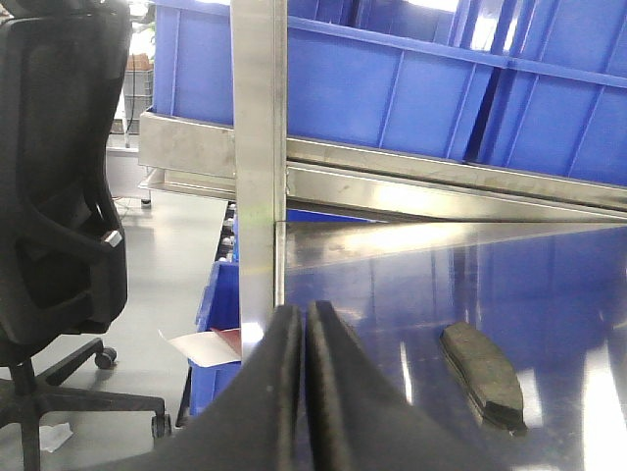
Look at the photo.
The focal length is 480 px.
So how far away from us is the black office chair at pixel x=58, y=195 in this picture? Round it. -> The black office chair at pixel x=58, y=195 sits about 98 centimeters away.
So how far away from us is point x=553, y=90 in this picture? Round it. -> Point x=553, y=90 sits about 67 centimeters away.
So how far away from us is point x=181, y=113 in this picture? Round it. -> Point x=181, y=113 sits about 67 centimeters away.
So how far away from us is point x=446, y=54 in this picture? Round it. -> Point x=446, y=54 sits about 62 centimeters away.
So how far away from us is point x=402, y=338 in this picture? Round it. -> Point x=402, y=338 sits about 41 centimeters away.
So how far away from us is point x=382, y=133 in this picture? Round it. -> Point x=382, y=133 sits about 68 centimeters away.
